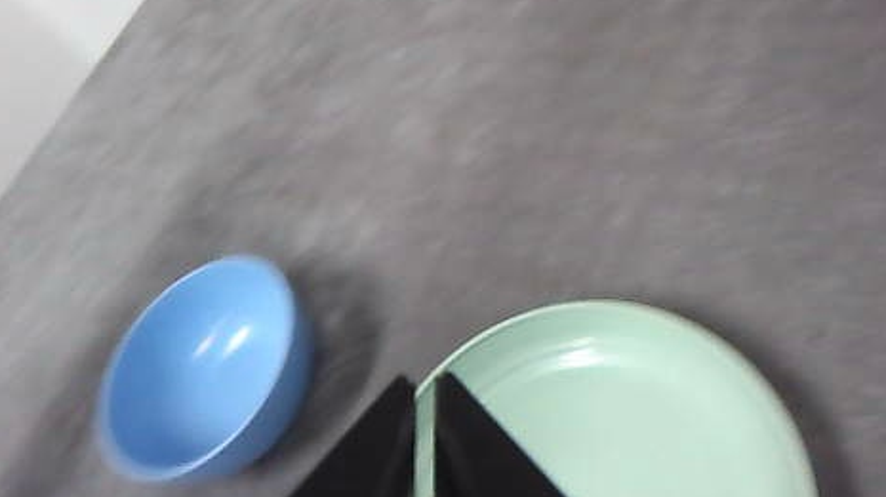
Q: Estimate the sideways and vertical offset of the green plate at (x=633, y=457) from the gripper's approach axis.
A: Right: 9.6 cm / down: 18.0 cm
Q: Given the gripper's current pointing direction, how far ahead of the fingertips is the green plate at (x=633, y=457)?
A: 21.8 cm
